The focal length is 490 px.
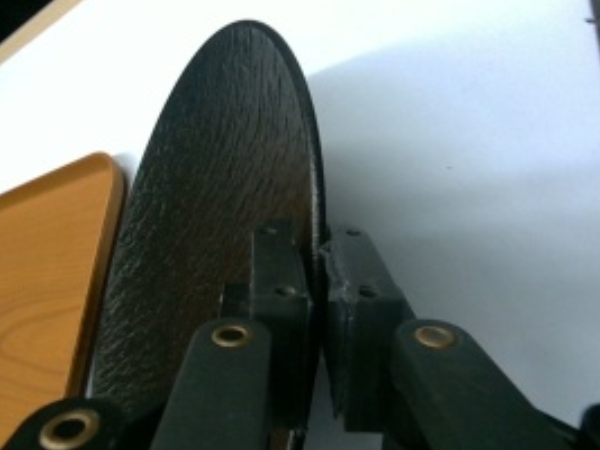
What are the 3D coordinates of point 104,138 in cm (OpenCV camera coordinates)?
(-14.0, -6.2, 34.0)

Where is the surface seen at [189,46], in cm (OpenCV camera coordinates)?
(-7.3, -11.7, 31.7)

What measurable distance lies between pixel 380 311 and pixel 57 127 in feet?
1.308

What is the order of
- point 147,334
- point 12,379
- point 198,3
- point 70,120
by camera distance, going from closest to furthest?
point 147,334, point 12,379, point 198,3, point 70,120

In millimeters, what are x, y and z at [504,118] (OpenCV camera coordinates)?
(70, -37, 174)

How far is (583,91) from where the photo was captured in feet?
0.533

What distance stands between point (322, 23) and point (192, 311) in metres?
0.159

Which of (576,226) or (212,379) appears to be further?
(576,226)

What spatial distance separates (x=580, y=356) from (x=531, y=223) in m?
0.041

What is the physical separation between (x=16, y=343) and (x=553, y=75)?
12.85 inches

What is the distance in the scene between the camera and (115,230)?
281 millimetres

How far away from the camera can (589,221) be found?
0.484 feet

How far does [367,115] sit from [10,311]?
0.279 meters

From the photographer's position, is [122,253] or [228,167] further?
[122,253]

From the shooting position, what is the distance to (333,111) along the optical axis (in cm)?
22.1

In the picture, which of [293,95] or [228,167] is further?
[228,167]

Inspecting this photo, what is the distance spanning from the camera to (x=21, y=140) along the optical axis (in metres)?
0.436

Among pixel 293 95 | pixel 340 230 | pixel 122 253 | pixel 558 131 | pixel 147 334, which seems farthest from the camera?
pixel 122 253

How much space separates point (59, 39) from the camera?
47.2cm

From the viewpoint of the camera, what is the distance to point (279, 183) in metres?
0.137

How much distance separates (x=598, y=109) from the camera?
0.518 ft

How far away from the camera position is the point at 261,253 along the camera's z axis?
96 millimetres
